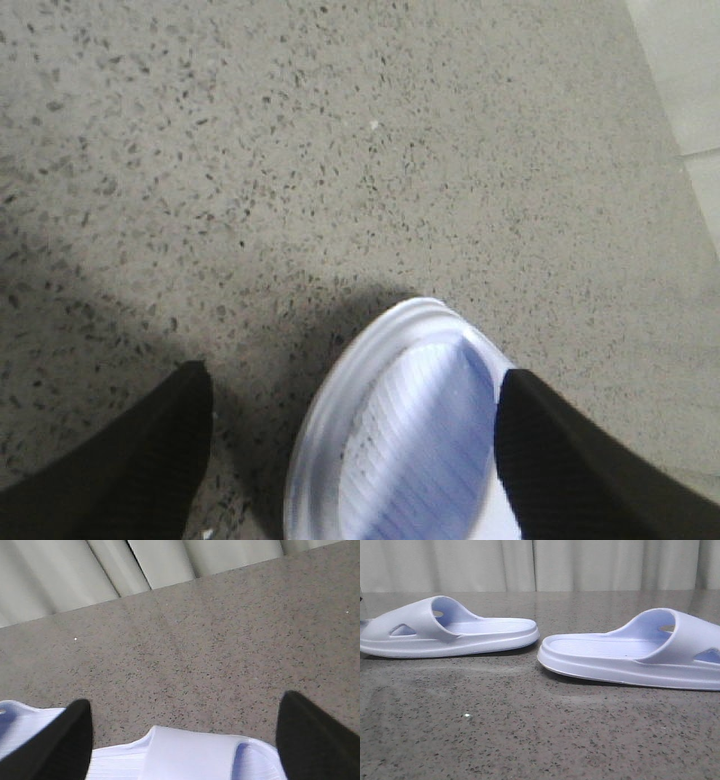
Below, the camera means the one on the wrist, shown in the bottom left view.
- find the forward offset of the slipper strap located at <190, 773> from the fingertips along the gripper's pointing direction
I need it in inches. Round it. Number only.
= 5
